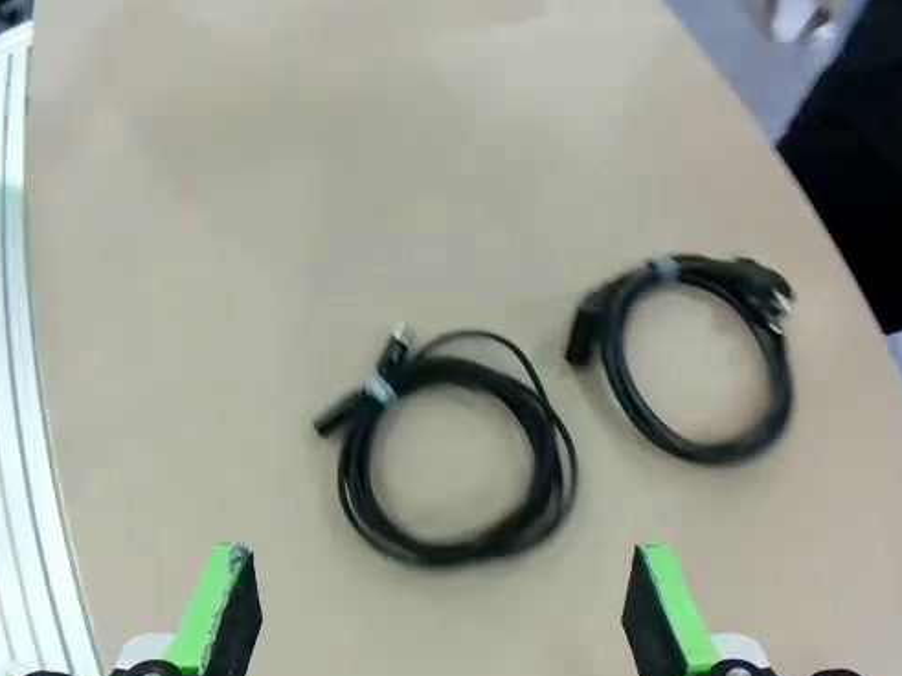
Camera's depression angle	67°
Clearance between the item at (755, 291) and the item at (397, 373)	2.5 cm
